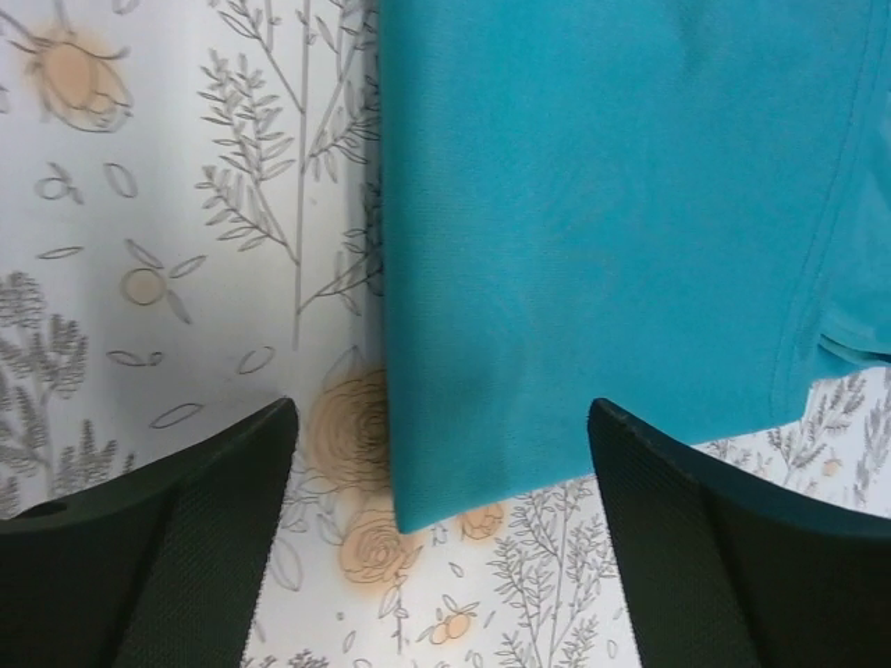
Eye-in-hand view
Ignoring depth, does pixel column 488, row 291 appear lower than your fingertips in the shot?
No.

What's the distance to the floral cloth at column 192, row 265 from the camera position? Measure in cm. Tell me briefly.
13.9 cm or so.

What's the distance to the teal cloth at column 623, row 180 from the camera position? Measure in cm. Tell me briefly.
18.3 cm or so.

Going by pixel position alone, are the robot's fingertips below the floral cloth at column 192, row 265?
Yes.

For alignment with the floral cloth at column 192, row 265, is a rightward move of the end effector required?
No

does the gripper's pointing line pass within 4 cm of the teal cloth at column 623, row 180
No

